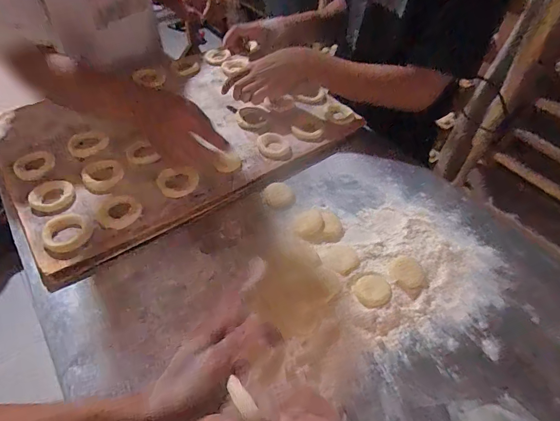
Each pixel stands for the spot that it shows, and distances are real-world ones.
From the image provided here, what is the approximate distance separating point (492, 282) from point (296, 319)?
11.55 inches

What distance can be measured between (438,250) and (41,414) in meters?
0.502

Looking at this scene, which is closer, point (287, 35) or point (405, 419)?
point (405, 419)

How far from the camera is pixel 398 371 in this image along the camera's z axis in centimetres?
43.0

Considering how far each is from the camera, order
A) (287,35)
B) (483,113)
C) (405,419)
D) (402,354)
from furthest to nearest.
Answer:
(483,113), (287,35), (402,354), (405,419)

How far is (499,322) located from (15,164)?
775 mm

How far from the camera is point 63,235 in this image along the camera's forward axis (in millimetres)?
514

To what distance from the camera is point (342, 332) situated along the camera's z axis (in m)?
0.449

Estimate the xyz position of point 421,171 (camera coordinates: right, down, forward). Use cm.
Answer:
(26.4, -7.2, 67.8)

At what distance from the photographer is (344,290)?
0.481 meters

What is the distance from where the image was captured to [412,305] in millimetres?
479

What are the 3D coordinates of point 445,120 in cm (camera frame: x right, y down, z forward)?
(72.6, -39.4, 159.0)

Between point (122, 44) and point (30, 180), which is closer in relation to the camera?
point (30, 180)

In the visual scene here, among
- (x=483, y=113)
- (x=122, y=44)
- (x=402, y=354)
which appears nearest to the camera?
(x=402, y=354)

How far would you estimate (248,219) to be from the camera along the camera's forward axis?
1.890ft

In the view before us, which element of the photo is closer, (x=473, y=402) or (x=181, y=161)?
(x=473, y=402)

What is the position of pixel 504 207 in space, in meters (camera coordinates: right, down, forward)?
(1.061, -0.015, 1.711)

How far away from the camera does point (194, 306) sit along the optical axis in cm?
47.3

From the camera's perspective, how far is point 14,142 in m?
0.646

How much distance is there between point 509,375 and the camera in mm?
430

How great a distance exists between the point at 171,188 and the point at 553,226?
5.541ft

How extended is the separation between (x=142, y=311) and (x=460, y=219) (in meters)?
0.504

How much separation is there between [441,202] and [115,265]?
53.0 cm
